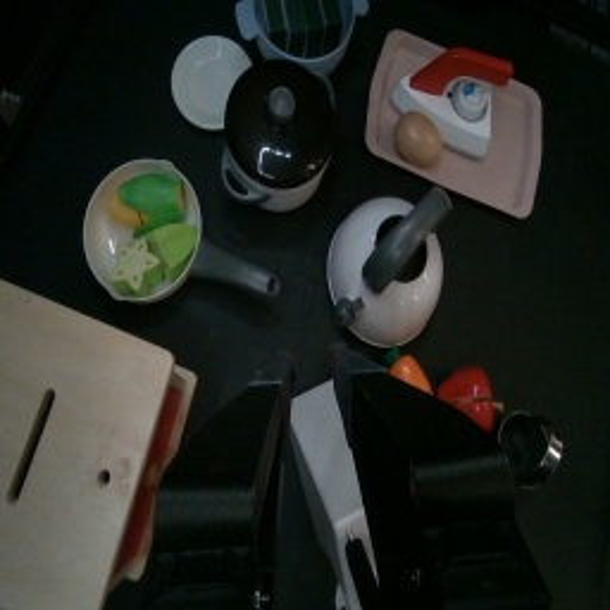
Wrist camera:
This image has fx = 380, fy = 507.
farther one between the white kettle and the pink board = The pink board
the white kettle breadth = 11.2 cm
the green-filled bowl depth = 37.2 cm
the white kettle at (389, 268) → the pink board at (513, 144) length = 28.0 cm
